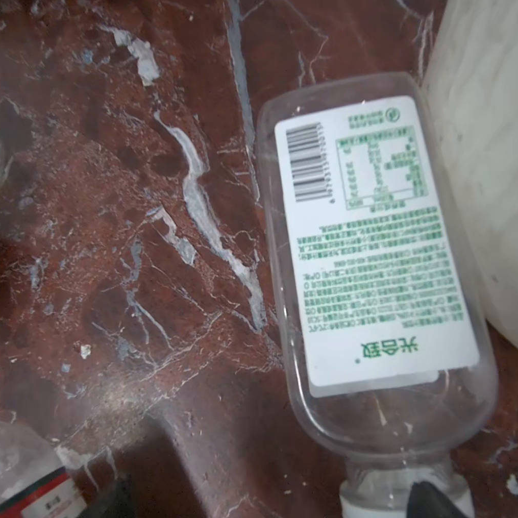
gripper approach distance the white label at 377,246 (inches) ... 2.1
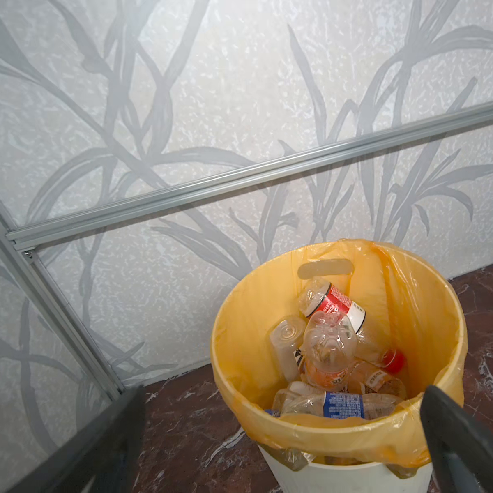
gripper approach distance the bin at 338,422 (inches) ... 2.7
